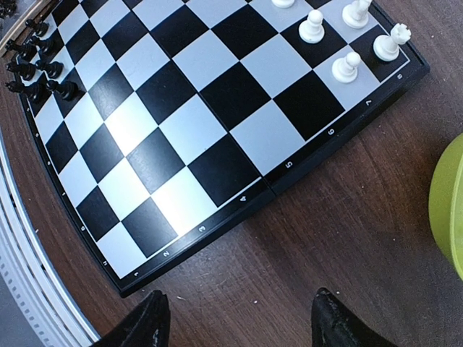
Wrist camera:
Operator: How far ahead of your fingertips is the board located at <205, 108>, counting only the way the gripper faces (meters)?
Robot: ~0.084 meters
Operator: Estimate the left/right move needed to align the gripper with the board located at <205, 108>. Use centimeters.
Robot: left 2.0 centimeters
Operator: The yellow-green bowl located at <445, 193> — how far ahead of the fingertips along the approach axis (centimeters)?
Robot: ~2.6 centimeters
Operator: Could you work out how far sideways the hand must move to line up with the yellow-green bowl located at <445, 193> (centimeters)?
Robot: right 11.5 centimeters
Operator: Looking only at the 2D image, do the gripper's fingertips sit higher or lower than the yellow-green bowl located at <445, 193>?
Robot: lower
